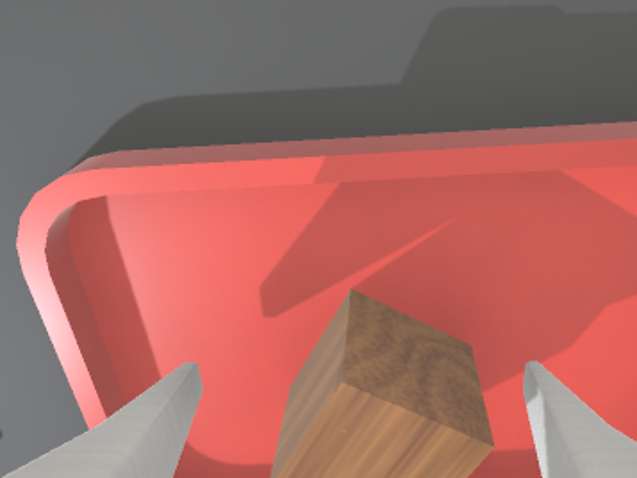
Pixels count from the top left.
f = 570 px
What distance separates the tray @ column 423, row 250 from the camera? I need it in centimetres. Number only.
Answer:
15.4
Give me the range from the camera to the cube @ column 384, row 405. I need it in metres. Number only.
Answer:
0.126
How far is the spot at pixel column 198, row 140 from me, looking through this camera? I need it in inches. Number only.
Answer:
5.9
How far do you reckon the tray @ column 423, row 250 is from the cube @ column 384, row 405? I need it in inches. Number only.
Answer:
1.8
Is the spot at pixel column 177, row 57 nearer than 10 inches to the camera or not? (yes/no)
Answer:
Yes.
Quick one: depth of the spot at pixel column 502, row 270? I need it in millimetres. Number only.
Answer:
154
